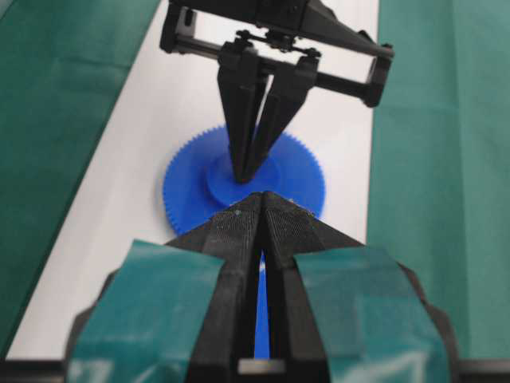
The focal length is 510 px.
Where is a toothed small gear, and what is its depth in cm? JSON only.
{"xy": [201, 187], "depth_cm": 35.9}
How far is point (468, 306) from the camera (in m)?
0.318
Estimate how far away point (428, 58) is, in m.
0.444
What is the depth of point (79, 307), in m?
0.320
